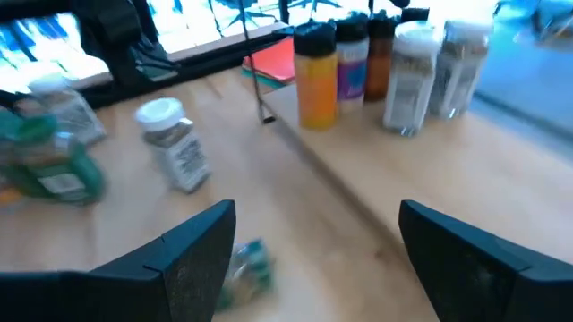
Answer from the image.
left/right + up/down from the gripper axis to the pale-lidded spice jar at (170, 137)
Aligning the claw with the pale-lidded spice jar at (170, 137) in gripper coordinates takes 13.6 cm left and 2.4 cm down.

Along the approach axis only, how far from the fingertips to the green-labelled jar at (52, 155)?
It's 18.6 cm.

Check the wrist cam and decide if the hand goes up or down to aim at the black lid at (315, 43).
That's a move up.

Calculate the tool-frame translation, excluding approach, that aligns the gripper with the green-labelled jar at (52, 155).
Aligning the claw with the green-labelled jar at (52, 155) in gripper coordinates takes 26.1 cm left and 4.2 cm down.

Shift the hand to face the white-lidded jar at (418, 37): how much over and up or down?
Slide 10.7 cm right and 7.1 cm up.

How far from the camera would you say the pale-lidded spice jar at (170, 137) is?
Roughly 29.8 cm.

